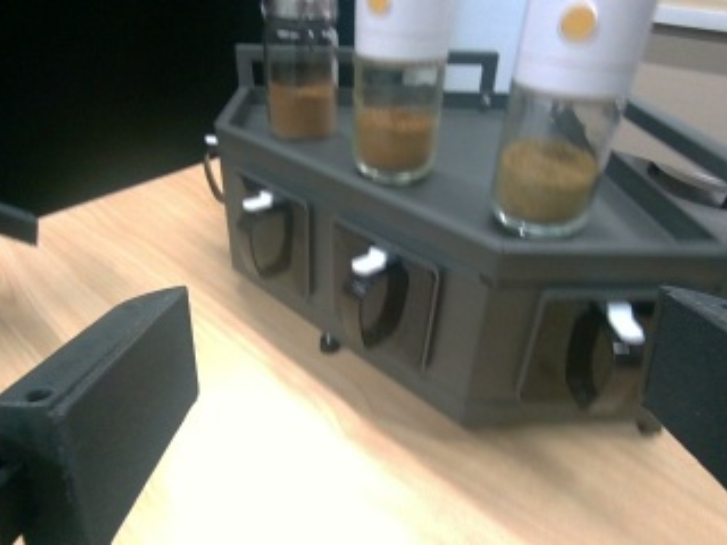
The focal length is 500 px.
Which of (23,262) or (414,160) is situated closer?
(414,160)

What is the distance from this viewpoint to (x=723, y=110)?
4.502 feet

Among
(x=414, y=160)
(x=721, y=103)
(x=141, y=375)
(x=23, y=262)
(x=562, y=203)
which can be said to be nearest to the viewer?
(x=141, y=375)

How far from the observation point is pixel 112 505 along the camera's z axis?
0.227 ft

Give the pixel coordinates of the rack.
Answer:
(462, 214)

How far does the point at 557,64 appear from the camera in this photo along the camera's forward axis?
24.4 centimetres

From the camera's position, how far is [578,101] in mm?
248

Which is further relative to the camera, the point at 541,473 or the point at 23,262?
the point at 23,262

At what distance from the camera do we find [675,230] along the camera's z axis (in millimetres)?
291

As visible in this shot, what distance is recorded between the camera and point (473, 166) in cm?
37.7

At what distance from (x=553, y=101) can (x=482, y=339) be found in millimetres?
129

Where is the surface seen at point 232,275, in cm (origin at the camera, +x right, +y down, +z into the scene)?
(-12.3, 0.3, 47.2)

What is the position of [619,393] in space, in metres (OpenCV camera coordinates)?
(0.126, 0.060, 0.239)

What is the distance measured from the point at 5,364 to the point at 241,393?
0.190m

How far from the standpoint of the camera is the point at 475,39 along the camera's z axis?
179.6cm

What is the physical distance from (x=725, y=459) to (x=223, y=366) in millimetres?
340

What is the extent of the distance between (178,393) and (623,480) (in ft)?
0.935

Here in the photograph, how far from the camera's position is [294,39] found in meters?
0.368
